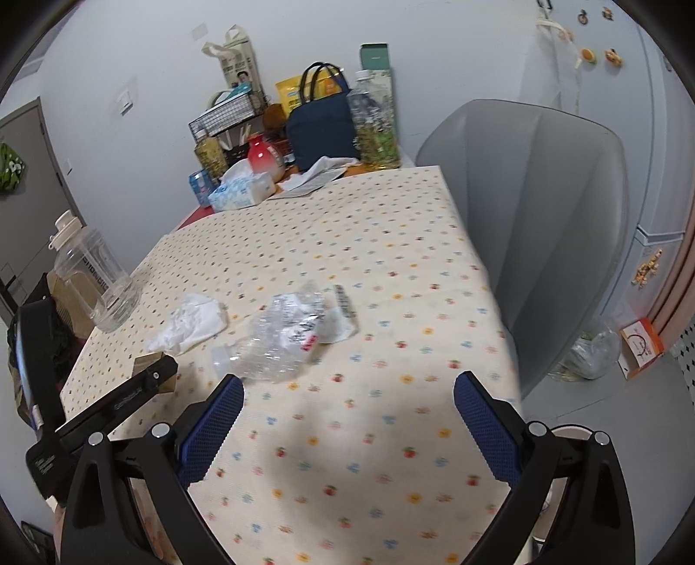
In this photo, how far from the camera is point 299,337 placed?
0.634ft

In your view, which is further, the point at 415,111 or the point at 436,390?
the point at 415,111

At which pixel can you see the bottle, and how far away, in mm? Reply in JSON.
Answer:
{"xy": [282, 337], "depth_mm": 194}

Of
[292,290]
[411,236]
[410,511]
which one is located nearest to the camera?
[410,511]

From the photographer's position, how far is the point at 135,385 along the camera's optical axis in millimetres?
143

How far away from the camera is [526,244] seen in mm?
419

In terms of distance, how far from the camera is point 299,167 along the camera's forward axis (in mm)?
617

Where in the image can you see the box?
[144,360]

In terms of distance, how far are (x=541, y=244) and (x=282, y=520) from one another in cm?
52.5

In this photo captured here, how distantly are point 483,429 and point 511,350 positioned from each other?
502 millimetres

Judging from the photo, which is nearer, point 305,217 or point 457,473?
point 457,473

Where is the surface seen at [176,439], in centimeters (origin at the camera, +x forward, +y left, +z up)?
(6.1, 5.3, -4.3)

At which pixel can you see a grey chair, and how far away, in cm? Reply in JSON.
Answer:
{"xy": [534, 226], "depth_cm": 38.8}

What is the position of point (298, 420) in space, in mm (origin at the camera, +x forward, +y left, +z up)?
(182, 36, -91)

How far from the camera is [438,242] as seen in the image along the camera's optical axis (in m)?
0.301

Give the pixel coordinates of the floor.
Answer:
(628,414)

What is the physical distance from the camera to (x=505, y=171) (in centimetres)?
41.5

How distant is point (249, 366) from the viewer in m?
0.196

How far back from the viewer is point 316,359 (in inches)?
8.65

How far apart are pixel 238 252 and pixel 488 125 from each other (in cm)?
54.4

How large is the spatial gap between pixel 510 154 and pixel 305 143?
46.7 cm
